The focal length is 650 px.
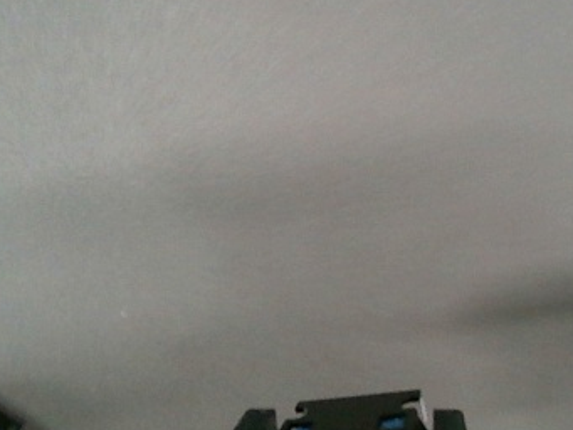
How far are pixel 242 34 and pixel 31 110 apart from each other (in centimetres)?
8.6

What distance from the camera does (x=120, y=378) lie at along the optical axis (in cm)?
27.3

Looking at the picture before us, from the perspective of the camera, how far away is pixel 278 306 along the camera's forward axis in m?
0.24

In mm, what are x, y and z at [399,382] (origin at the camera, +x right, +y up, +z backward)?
(41, -61, -233)

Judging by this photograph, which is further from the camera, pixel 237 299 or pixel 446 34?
pixel 237 299

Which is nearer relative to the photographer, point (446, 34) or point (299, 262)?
point (446, 34)

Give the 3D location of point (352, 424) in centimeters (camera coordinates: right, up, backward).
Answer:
(1.5, -4.7, -14.3)

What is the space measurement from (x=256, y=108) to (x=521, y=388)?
13.3 centimetres

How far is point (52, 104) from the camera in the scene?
0.792 ft

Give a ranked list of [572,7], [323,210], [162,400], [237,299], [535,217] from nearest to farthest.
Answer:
[572,7]
[535,217]
[323,210]
[237,299]
[162,400]

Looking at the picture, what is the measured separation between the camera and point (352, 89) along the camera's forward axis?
205 millimetres

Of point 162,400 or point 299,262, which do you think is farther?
point 162,400

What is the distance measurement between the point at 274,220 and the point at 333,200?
0.075 feet

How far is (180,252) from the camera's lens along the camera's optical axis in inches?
9.62

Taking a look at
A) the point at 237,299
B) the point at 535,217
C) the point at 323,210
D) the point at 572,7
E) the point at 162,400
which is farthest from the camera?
the point at 162,400

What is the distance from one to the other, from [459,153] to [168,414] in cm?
15.9

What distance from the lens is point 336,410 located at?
15.1cm

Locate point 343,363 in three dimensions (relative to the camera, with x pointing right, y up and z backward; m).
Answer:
(0.021, -0.055, -0.238)

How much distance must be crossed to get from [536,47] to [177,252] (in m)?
0.14

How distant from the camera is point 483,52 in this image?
18.8 cm

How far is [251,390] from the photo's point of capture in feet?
0.83

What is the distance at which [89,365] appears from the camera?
0.28 meters

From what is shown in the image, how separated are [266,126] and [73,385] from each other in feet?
0.47
